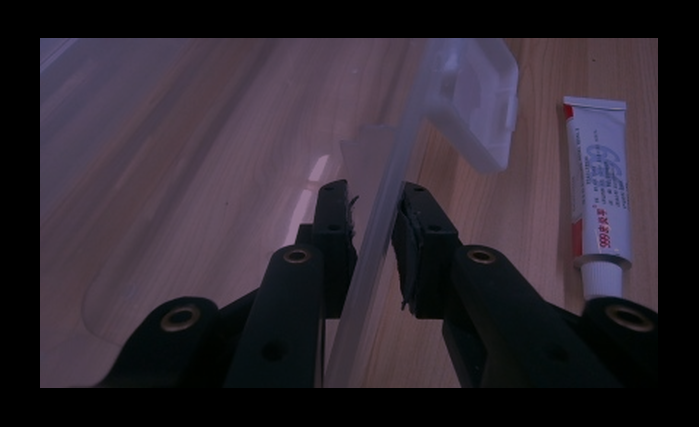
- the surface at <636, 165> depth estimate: 18 centimetres.
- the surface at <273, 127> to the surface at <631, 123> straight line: 24 centimetres.
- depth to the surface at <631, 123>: 20 centimetres.
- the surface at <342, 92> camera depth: 25 centimetres.
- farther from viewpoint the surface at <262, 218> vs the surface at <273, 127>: The surface at <273, 127>.
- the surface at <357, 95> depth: 24 centimetres.
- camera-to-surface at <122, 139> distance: 25 centimetres.
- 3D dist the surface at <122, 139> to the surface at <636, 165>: 36 centimetres.
